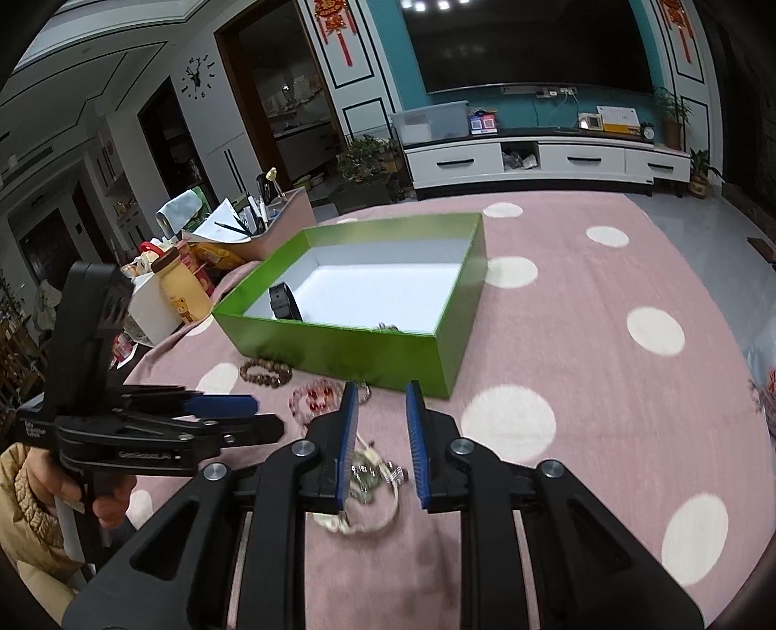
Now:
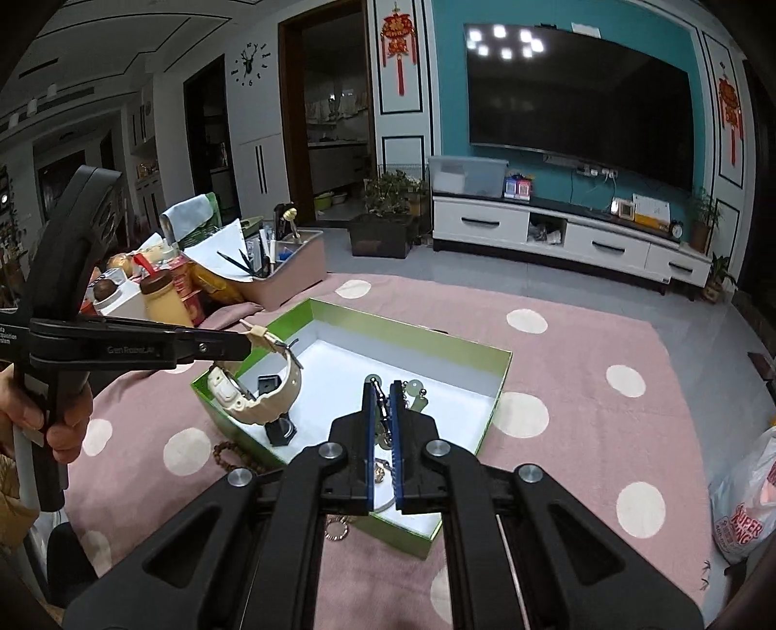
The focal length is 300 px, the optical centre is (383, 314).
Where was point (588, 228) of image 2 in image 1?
[560, 145]
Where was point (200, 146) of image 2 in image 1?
[170, 168]
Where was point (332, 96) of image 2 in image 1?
[285, 86]
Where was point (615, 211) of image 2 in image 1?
[583, 126]
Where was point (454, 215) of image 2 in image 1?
[429, 163]
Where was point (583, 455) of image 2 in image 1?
[580, 292]
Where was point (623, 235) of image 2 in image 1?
[596, 145]
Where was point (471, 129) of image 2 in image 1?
[424, 80]
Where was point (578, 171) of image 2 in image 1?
[538, 96]
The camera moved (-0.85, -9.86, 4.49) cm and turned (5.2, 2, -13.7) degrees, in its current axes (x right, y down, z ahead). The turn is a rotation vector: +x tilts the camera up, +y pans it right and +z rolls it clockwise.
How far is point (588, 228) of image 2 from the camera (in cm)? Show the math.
Match in image 1: (560, 145)
Lens distortion: too large to triangulate
Depth ~ 140.6 cm
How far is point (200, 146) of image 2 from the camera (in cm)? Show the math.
Match in image 1: (170, 168)
Lens distortion: too large to triangulate
Depth ~ 293.7 cm
